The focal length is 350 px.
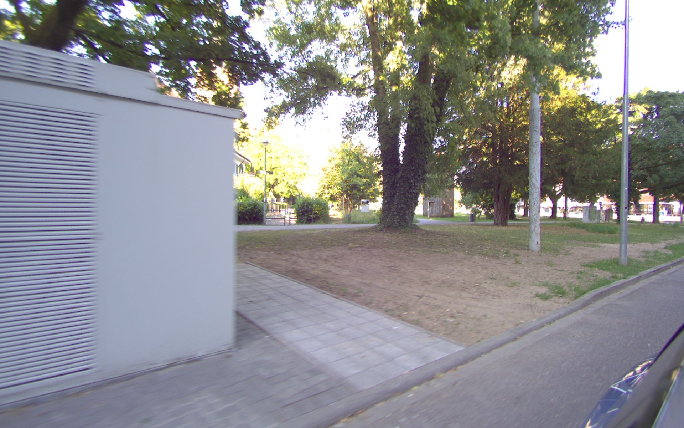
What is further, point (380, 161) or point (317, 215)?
point (317, 215)

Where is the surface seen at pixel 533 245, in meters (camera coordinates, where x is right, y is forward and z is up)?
(6.33, 11.40, -1.12)

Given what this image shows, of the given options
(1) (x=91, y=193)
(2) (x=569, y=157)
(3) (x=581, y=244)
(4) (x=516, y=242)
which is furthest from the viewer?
(2) (x=569, y=157)

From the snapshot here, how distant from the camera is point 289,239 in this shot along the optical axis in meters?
11.9

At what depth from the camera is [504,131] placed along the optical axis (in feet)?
64.4

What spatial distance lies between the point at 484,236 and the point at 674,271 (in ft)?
17.6

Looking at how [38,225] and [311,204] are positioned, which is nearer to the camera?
[38,225]

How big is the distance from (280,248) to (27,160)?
7.50 meters

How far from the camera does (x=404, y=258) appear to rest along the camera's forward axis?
8.82 m

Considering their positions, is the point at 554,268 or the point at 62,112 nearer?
the point at 62,112

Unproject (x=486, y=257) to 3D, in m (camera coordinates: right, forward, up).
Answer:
(3.92, 9.29, -1.21)

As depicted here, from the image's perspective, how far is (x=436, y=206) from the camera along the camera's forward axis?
4977 cm

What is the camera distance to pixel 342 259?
8.53m

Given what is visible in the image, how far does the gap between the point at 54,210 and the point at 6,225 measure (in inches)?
11.2

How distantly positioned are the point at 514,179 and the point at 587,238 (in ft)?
15.3

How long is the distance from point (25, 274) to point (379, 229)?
11.1m

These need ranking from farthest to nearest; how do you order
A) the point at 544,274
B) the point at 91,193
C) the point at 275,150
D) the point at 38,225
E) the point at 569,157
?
the point at 275,150 > the point at 569,157 > the point at 544,274 > the point at 91,193 > the point at 38,225

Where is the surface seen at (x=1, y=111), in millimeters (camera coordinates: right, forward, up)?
(-2308, 2430, 651)

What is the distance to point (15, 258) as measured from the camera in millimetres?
2509

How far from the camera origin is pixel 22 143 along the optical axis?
2.50m

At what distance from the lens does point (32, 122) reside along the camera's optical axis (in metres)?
2.54

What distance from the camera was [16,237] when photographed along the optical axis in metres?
2.50

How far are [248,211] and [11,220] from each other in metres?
18.8
